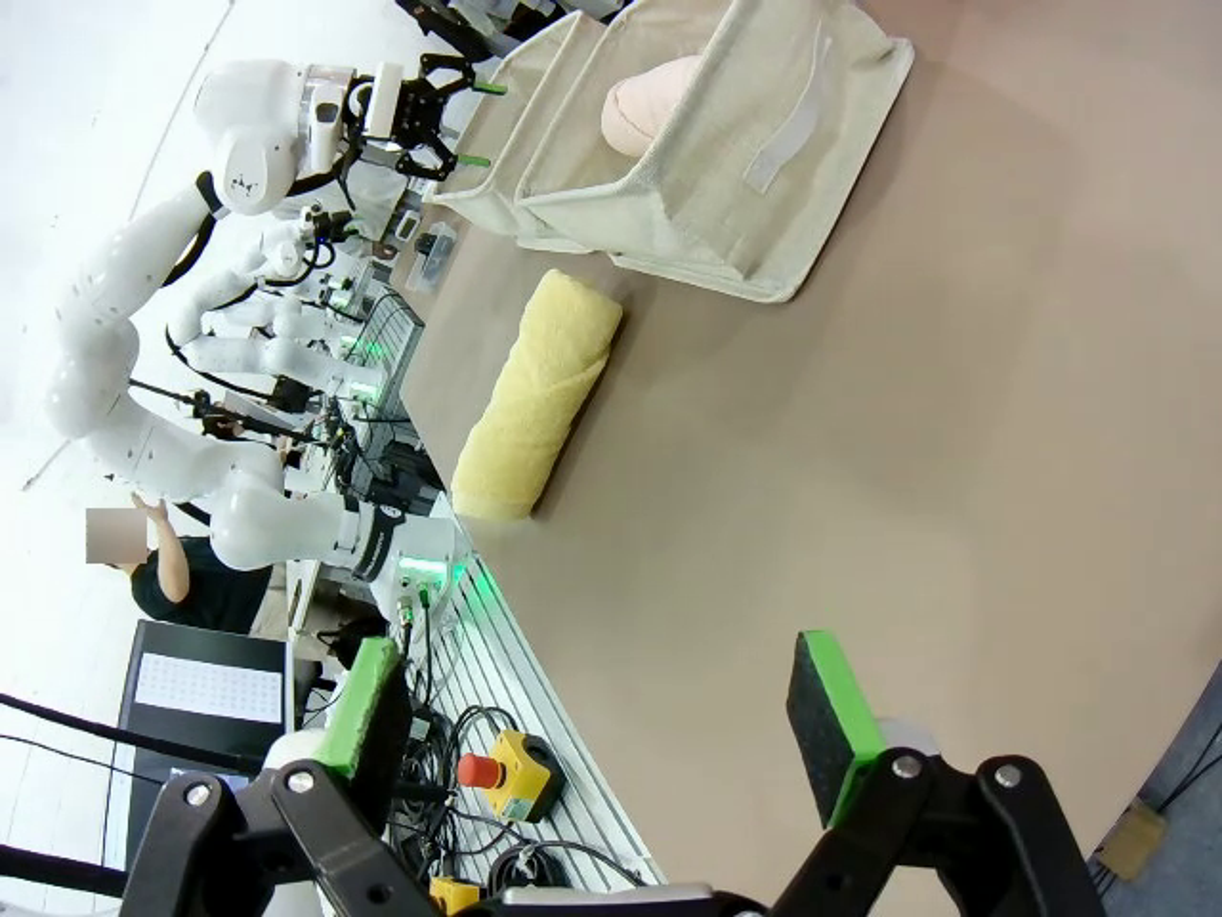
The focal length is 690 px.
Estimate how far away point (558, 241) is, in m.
0.742
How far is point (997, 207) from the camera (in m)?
0.301
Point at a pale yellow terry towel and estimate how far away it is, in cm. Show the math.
Position in the image: (558, 358)
Edges: (483, 518), (587, 286)
Apparent size = sqrt((587 - 483)^2 + (518 - 286)^2) = 254 px
Real size ≈ 21.3 cm
Distance = focal length * real size / apparent size = 690 * 21.3 / 254 = 57.9 cm
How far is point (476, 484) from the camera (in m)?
0.578
